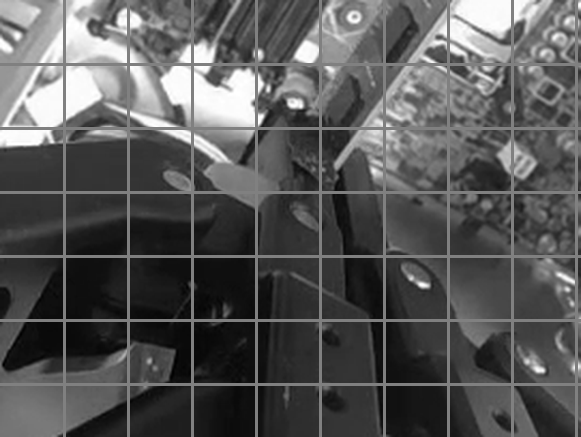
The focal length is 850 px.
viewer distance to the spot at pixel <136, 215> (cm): 10.1
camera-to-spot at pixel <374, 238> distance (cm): 13.6
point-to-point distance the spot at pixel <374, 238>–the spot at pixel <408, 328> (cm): 2.9
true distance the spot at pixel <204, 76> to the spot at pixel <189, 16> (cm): 2.6
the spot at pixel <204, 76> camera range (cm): 31.2
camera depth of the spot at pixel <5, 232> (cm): 8.6
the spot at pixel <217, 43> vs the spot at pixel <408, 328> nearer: spot at pixel <408, 328>
